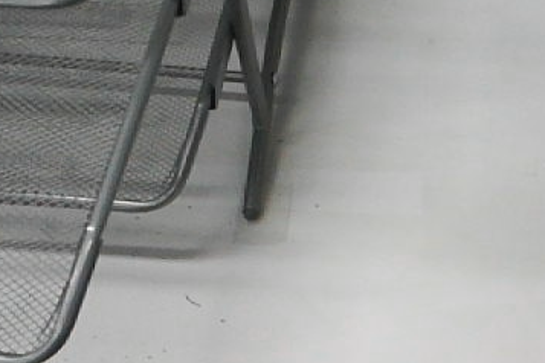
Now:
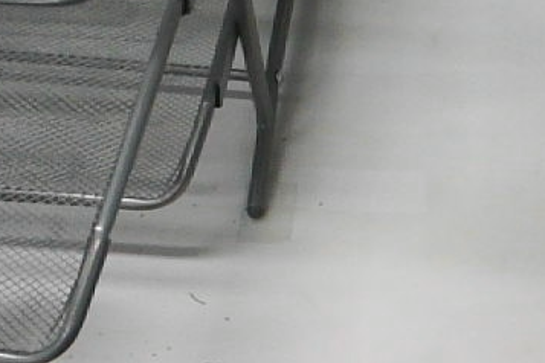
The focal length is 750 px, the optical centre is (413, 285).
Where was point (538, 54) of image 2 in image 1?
[534, 54]
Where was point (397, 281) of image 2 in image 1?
[393, 282]
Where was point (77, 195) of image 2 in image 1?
[70, 198]
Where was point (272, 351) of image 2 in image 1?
[268, 353]
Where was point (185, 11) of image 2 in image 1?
[180, 12]
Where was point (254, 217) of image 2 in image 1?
[250, 218]
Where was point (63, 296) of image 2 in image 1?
[54, 298]
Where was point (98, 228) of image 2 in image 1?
[90, 228]
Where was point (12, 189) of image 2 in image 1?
[6, 191]
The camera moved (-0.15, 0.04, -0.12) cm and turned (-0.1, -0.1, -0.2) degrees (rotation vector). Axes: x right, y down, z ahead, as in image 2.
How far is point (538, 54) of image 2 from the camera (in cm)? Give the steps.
Match in image 1: (534, 54)
Lens distortion: small
With the camera's turn undone = (534, 54) rotated by (0.1, 0.1, 0.2) degrees = (536, 53)
Disparity in x = 536 - 538 = -2 px, too small to triangulate
Estimated depth ~ 48.5 cm
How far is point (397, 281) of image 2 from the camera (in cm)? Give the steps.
Match in image 1: (393, 282)
Lens distortion: small
With the camera's turn undone = (393, 282) rotated by (0.1, 0.1, 0.2) degrees = (394, 281)
Disparity in x = 394 - 397 = -3 px, too small to triangulate
Estimated depth ~ 40.8 cm
